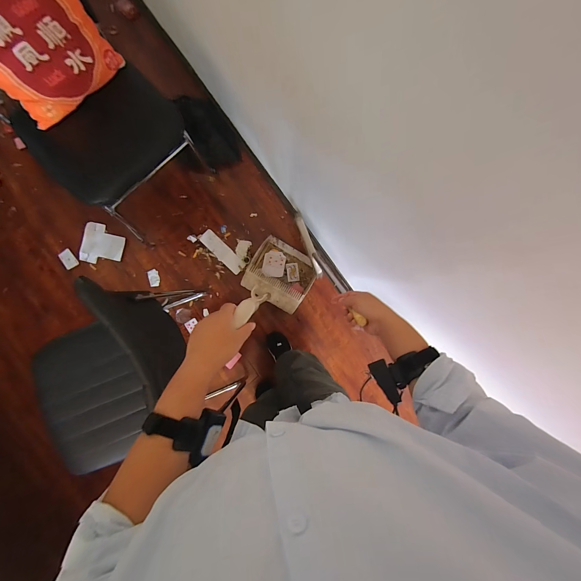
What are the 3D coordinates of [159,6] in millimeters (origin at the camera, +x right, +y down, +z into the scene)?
(-527, -1146, 1100)

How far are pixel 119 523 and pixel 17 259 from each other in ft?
4.561

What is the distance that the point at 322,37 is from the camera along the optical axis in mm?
646

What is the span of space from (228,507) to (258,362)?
1088mm

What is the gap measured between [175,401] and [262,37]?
35.69 inches

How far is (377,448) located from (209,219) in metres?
1.198

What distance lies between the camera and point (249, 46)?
790 mm

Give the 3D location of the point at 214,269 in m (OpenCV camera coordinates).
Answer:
(-0.343, -0.093, 1.235)

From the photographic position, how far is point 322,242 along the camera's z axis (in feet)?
3.869

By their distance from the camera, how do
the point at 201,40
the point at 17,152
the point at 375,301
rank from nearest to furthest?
the point at 375,301 < the point at 201,40 < the point at 17,152

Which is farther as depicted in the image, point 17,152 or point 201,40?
point 17,152

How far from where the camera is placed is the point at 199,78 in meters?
1.155

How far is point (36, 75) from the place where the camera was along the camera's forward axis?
2.339 feet

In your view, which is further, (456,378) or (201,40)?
(201,40)

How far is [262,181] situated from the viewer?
125.7cm

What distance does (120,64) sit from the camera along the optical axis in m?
0.818

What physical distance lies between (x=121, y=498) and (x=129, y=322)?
45.8 cm

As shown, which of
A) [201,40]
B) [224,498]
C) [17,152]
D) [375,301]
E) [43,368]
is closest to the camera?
[224,498]

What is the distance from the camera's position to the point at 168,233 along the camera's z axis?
121.9 centimetres

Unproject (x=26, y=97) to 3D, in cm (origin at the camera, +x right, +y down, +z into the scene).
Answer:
(-72.6, -52.9, 75.1)

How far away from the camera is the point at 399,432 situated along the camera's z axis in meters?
0.262

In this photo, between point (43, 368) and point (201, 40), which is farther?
point (201, 40)

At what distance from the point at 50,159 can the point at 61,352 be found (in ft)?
1.923
